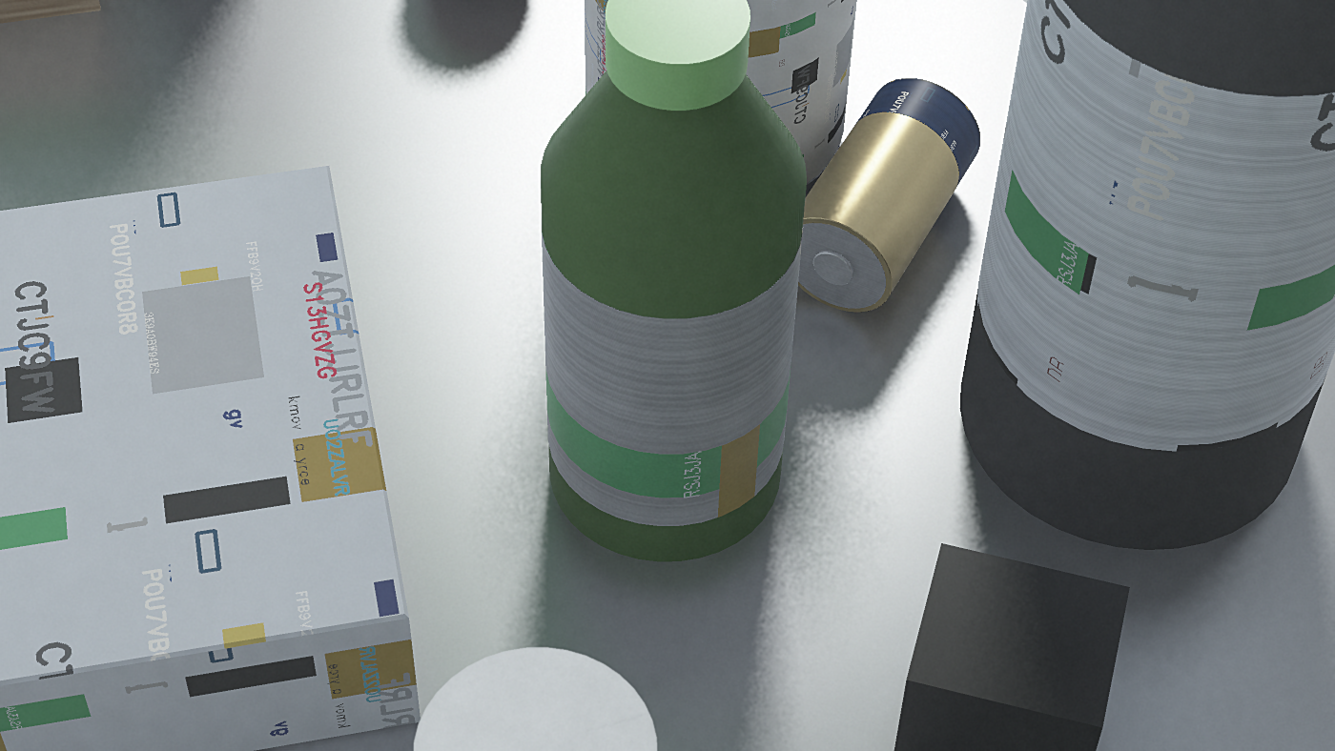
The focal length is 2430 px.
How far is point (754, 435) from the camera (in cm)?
57.4
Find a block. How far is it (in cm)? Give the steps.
Pixel: (1010, 658)
Opposite edges: (914, 646), (1110, 683)
Apparent span = sqrt((1110 - 914)**2 + (683 - 646)**2) = 199 px
Physical span ~ 4.3 cm
Distance from the camera = focal length * physical span / apparent span = 2430 * 4.3 / 199 = 52.5 cm
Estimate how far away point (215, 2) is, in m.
0.73
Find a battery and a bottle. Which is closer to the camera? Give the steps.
Battery: at (884, 192), depth ~ 63.8 cm
Bottle: at (670, 286), depth ~ 52.1 cm
Comparison: 52.1 < 63.8
Closer to the camera: bottle
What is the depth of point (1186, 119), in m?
0.49
